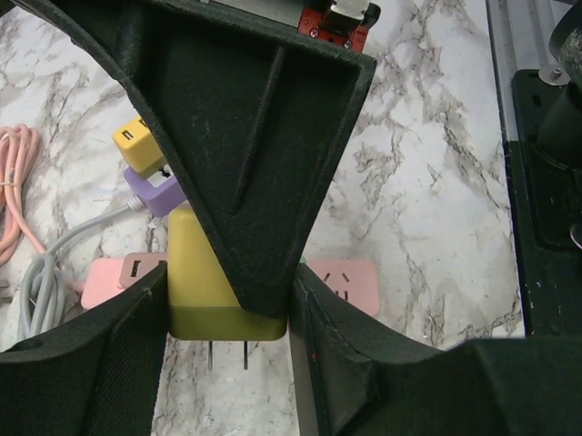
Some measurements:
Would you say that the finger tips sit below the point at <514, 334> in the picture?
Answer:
no
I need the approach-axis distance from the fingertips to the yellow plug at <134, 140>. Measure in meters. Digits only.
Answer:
0.180
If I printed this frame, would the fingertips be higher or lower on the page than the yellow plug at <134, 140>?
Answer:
lower
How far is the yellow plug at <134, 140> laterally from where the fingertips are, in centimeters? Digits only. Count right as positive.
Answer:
-8.6
